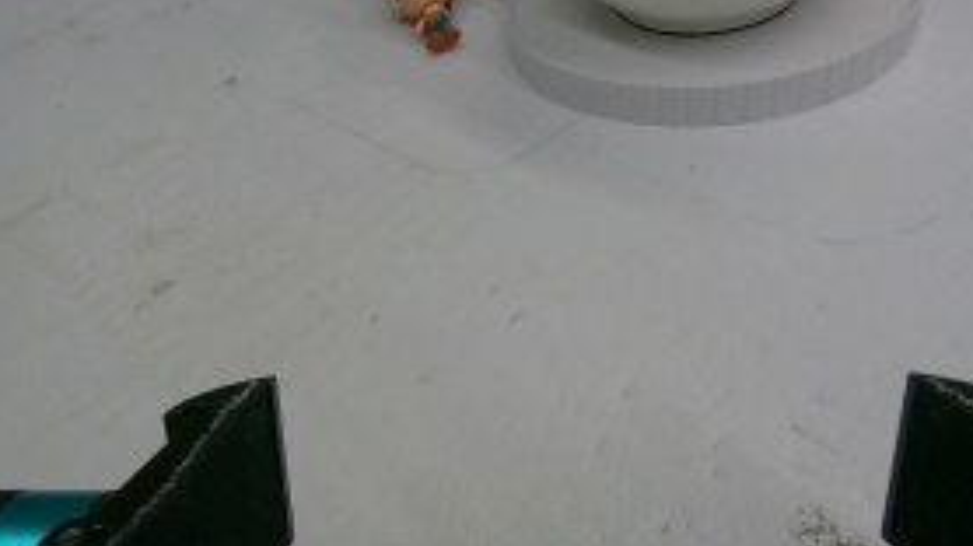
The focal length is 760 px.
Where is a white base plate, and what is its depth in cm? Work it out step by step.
Pixel: (768, 71)
Edge pixels: (512, 47), (908, 47)
Size in pixels = 908 − 512 = 396 px
True size ≈ 14.9 cm
Distance from the camera = focal length × true size ÷ size in pixels = 760 × 14.9 ÷ 396 = 28.6 cm
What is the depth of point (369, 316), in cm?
23.2
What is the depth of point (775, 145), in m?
0.261
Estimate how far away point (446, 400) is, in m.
0.206
